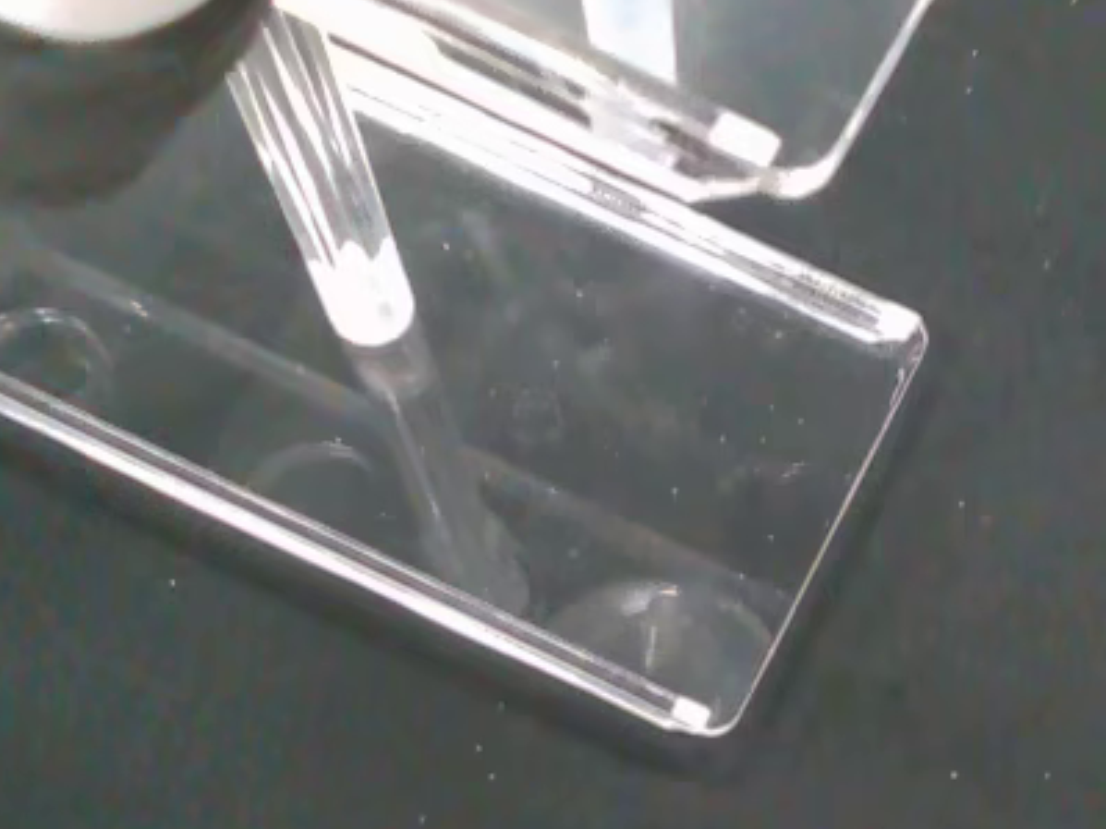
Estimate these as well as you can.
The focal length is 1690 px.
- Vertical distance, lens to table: 0.305 m
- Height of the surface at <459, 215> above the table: 0.000 m
